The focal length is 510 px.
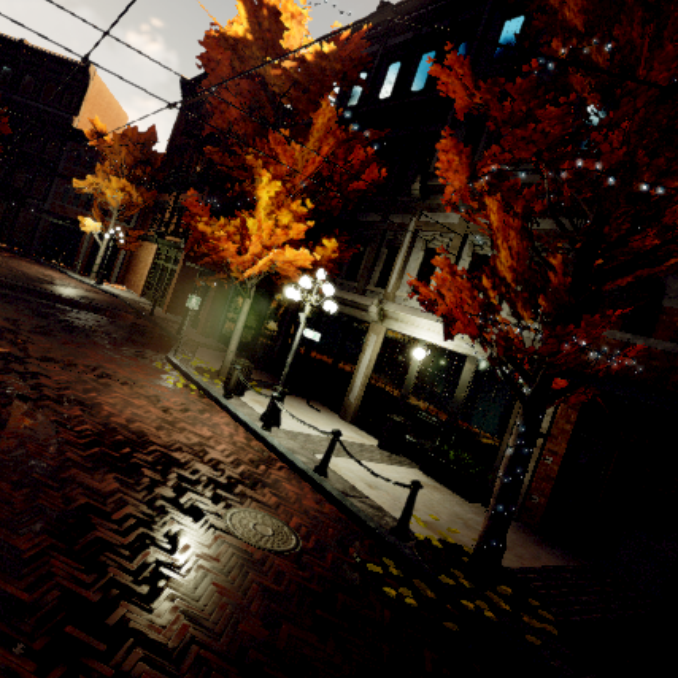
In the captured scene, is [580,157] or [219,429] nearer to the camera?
[580,157]

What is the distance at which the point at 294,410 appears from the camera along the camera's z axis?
1411cm

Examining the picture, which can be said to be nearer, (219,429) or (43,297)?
(219,429)

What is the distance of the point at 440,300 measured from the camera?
762 cm

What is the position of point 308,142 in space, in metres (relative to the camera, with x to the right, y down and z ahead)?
(-0.81, -5.10, 12.80)

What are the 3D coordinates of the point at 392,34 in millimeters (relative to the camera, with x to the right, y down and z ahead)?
(1957, -11307, 18427)

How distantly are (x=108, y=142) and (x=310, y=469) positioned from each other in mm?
28428

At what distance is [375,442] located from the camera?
14.0 metres

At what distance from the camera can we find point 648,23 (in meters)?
5.97

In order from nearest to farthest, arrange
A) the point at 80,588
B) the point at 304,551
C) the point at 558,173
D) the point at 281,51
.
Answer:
the point at 80,588 → the point at 304,551 → the point at 558,173 → the point at 281,51

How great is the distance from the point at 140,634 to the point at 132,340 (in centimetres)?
1340

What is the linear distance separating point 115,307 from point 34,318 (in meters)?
8.97

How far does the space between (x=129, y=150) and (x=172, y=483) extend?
28.5m

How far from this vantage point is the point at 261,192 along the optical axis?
11.9 metres

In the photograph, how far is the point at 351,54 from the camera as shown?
1386 centimetres

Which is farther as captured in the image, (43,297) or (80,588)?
(43,297)

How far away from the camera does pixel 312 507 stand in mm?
8116

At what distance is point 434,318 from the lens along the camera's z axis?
13.4 m

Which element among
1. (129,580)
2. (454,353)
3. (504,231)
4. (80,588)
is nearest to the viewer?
(80,588)

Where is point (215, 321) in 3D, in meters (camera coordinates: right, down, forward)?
(-5.65, -0.81, 22.46)

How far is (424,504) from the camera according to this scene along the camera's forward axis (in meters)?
10.1

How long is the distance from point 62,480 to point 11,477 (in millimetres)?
567

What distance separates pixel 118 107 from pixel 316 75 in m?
37.4
